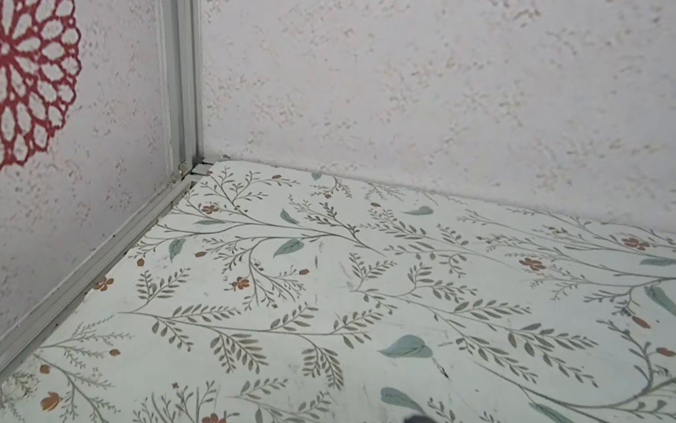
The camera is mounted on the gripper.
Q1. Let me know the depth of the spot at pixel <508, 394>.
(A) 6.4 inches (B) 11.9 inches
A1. (B)

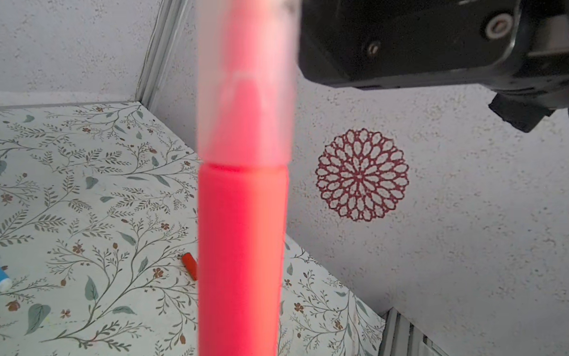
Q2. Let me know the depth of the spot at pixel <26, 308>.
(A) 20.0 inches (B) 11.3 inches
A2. (B)

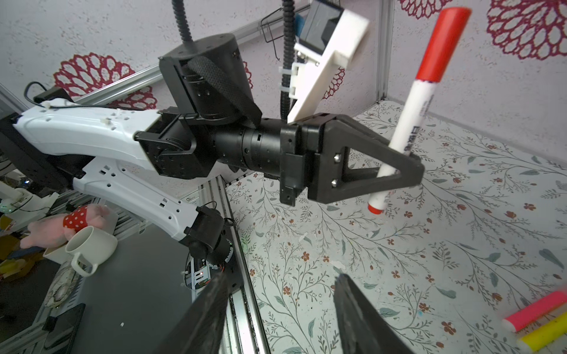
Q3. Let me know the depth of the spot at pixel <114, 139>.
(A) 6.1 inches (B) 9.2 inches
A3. (B)

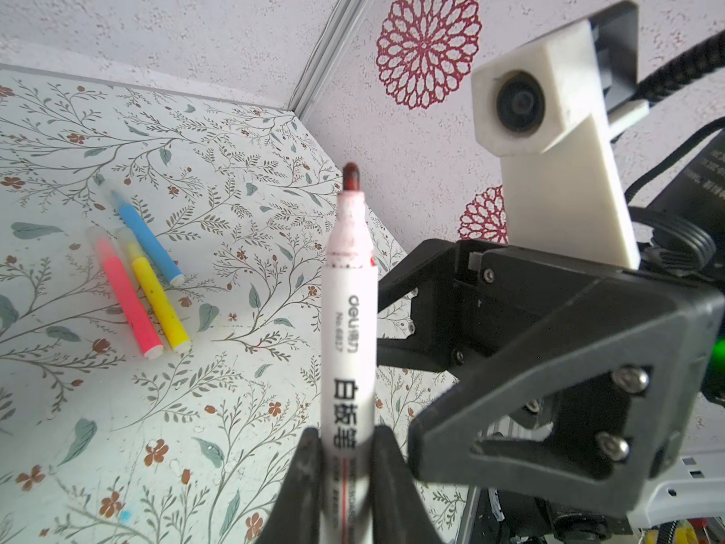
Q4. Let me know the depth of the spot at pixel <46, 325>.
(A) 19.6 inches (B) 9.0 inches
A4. (B)

